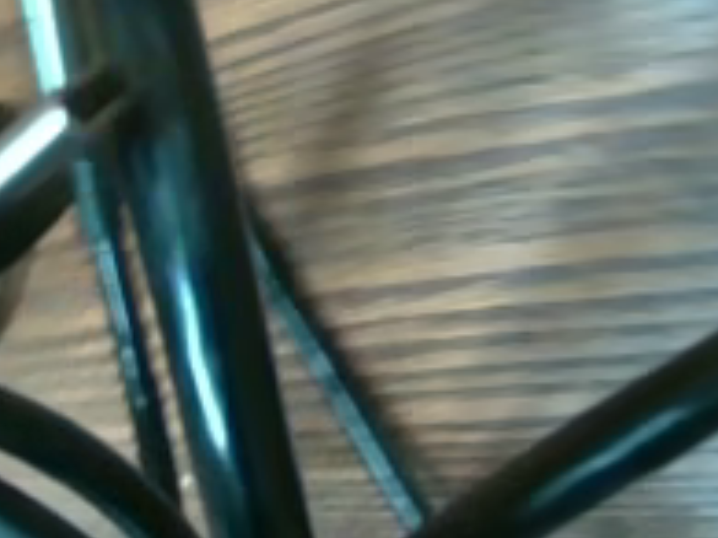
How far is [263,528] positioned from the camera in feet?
0.232

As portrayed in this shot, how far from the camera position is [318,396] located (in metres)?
0.175

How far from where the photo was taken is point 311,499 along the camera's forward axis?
18.4 centimetres

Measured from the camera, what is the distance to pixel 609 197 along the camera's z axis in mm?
143

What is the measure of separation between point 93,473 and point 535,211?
0.077m

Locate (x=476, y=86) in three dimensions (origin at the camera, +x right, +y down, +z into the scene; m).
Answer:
(0.014, -0.022, 0.146)

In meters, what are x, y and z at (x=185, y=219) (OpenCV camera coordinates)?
(-0.010, -0.003, 0.069)

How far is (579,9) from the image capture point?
0.446 ft

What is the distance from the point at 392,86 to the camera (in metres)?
0.150

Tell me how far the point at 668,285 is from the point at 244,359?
8.6cm

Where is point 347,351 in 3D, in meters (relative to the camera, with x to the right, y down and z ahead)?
(-0.002, 0.012, 0.170)

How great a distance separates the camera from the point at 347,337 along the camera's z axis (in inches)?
6.65

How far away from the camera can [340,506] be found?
18.2 centimetres

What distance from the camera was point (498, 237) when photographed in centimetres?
15.2

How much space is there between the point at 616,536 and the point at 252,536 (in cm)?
10.2
